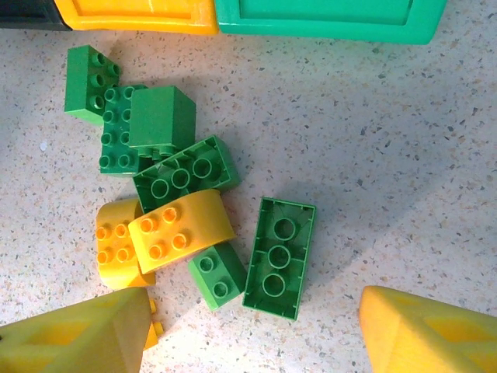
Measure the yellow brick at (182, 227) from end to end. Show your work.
Real span ≈ 5.8 cm
Opposite edges: (135, 247), (224, 210)
Span in the image = sqrt((224 - 135)^2 + (247 - 210)^2) = 96 px
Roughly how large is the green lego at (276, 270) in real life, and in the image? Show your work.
Real span ≈ 6.3 cm
Opposite edges: (269, 312), (289, 202)
Span in the image = sqrt((289 - 269)^2 + (312 - 202)^2) = 112 px
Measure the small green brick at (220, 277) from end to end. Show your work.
Real span ≈ 3.1 cm
Opposite edges: (204, 250), (233, 298)
Span in the image = sqrt((233 - 204)^2 + (298 - 250)^2) = 56 px
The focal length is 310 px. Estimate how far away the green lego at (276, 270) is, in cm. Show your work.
Distance from the camera = focal length * real span / span in the image = 310 * 6.3 / 112 = 17.4 cm
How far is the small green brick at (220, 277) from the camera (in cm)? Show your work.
Distance from the camera = focal length * real span / span in the image = 310 * 3.1 / 56 = 17.2 cm
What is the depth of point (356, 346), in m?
0.175
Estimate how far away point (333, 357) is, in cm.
17.8
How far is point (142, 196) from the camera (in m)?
0.199
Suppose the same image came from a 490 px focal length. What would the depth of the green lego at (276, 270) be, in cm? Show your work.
Distance from the camera = focal length * real span / span in the image = 490 * 6.3 / 112 = 27.6 cm
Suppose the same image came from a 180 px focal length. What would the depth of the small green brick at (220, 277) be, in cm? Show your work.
Distance from the camera = focal length * real span / span in the image = 180 * 3.1 / 56 = 10.0 cm
